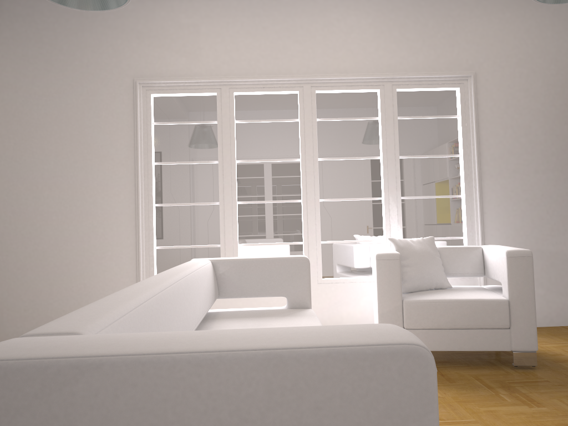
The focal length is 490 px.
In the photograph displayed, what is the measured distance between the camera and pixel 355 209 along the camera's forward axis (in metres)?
4.82

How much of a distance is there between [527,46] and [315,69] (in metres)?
2.14

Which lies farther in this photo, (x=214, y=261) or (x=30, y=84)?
(x=30, y=84)

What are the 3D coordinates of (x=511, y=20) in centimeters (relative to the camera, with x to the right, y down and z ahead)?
(228, -183, 493)

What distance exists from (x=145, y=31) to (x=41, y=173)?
1.69 metres

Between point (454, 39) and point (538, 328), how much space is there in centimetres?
293

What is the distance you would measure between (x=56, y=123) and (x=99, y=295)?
169 cm

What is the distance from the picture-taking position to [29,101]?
4.71 meters

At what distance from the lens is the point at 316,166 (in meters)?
4.79

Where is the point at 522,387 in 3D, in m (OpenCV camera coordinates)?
(1.49, 1.16, 3.08)

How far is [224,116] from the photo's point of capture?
4772 millimetres

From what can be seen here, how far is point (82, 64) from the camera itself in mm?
4751

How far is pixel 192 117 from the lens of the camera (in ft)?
15.8

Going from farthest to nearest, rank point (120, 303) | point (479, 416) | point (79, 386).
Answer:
point (479, 416) > point (120, 303) > point (79, 386)

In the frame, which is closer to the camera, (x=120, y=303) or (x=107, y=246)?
(x=120, y=303)

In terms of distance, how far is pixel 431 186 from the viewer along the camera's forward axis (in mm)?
4861

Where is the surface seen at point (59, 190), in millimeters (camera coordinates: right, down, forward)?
(-2141, -116, 4680)

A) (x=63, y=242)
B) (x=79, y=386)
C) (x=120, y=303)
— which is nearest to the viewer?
(x=79, y=386)

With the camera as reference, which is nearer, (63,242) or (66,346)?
(66,346)

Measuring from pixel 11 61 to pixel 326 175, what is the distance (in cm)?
322

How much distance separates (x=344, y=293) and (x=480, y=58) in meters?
2.69

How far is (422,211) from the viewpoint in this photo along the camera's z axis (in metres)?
4.85

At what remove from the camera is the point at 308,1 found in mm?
4861
